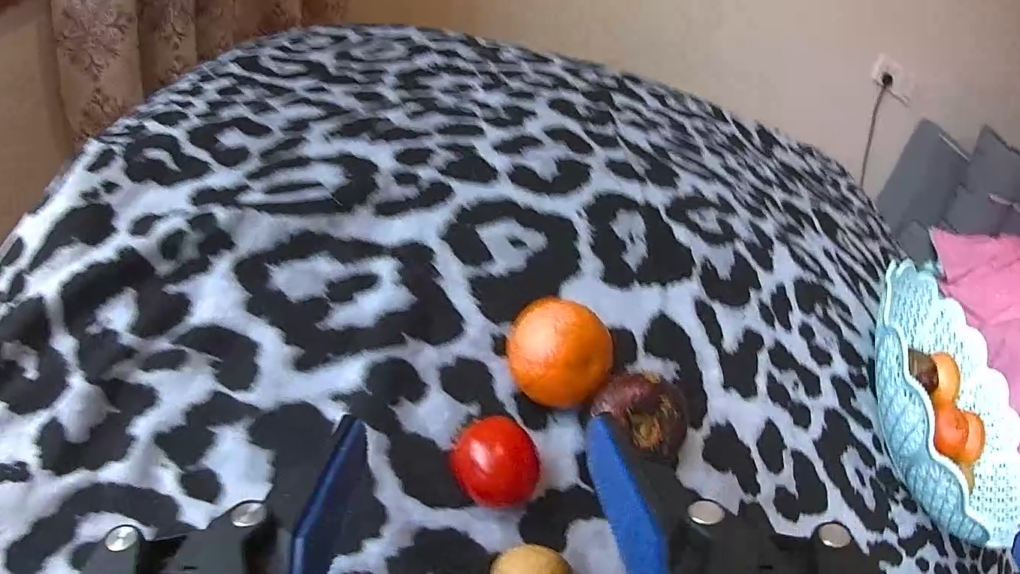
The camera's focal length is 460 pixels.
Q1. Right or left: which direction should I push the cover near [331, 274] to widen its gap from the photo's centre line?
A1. left

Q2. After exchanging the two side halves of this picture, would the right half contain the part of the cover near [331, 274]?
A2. yes

